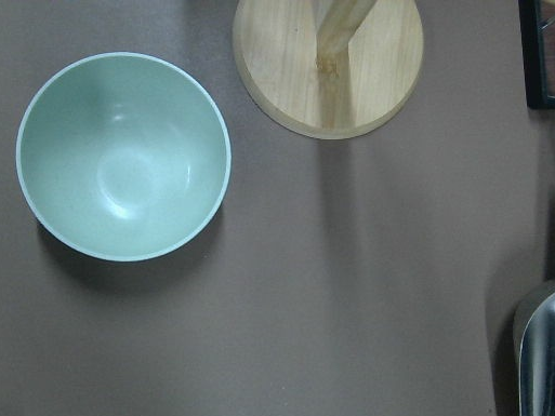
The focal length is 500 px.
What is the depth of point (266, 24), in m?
0.374
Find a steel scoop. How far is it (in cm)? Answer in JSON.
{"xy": [550, 313], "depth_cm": 35.4}
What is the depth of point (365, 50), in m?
0.381
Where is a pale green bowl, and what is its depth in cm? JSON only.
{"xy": [123, 148], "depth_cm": 36.2}
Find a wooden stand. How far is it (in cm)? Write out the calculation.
Pixel: (328, 67)
Edge pixels: (238, 69), (419, 69)
Span in the image = 419 − 238 = 181 px
Physical span ≈ 13.9 cm
Depth = focal length × physical span / span in the image = 500 × 13.9 / 181 = 38.4 cm
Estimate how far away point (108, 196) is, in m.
0.360
